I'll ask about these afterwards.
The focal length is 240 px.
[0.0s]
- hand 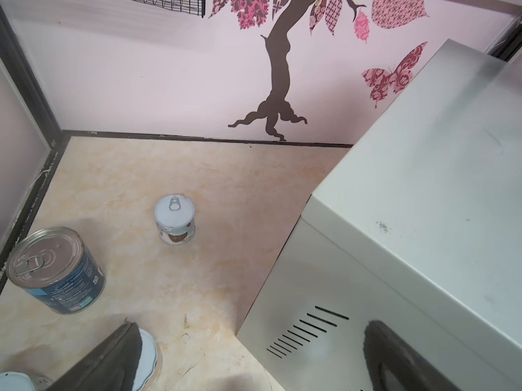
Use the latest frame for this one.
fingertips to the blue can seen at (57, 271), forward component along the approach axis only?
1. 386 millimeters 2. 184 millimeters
2
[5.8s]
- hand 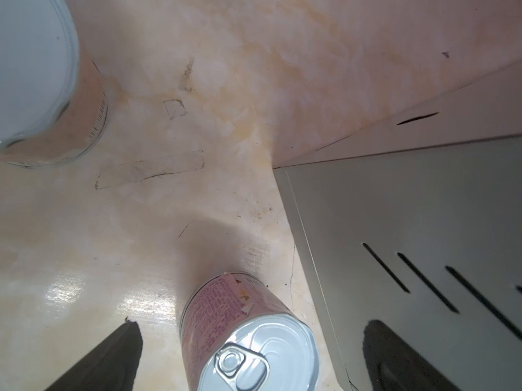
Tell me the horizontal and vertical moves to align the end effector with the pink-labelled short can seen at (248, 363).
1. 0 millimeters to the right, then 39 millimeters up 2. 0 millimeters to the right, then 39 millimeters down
2
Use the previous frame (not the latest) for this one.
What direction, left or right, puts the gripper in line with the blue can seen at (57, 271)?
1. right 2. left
2
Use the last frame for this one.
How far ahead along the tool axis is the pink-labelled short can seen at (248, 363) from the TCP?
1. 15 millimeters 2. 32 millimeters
1
